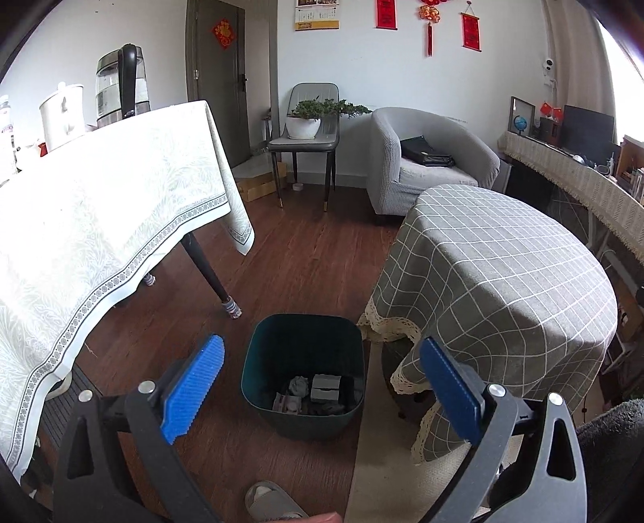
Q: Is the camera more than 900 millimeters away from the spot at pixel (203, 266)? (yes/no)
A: no
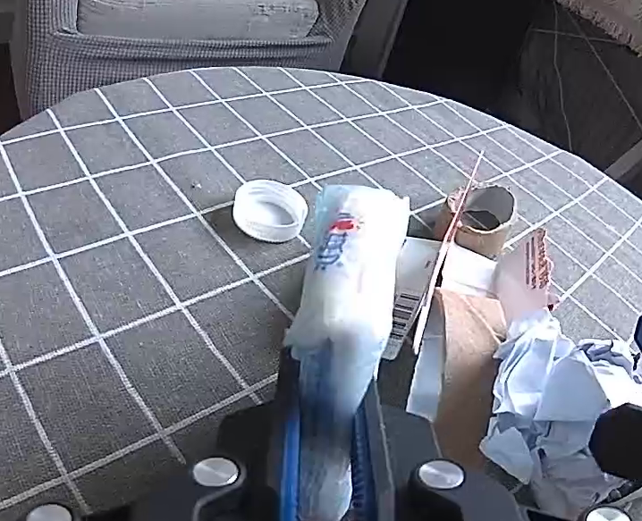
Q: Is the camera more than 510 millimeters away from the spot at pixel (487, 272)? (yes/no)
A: no
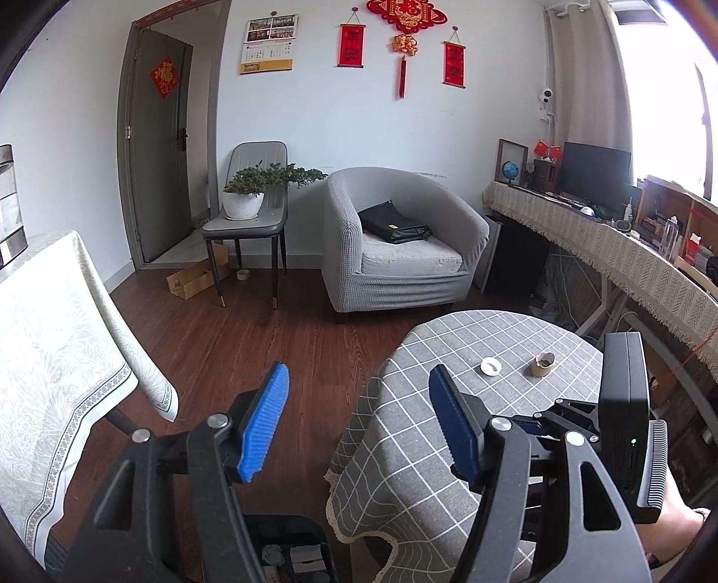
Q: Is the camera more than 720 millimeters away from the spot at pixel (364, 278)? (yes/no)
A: yes
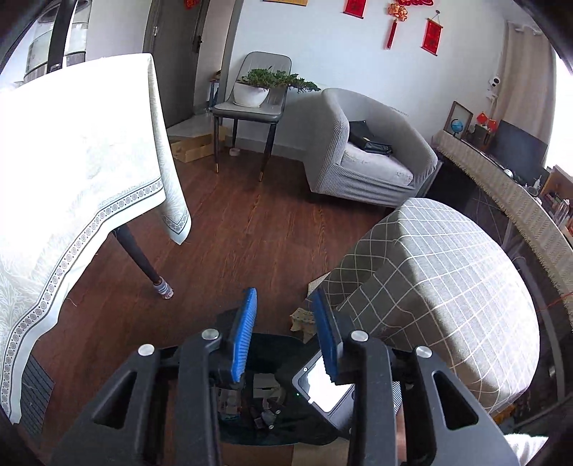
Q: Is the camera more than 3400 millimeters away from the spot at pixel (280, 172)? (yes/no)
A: no
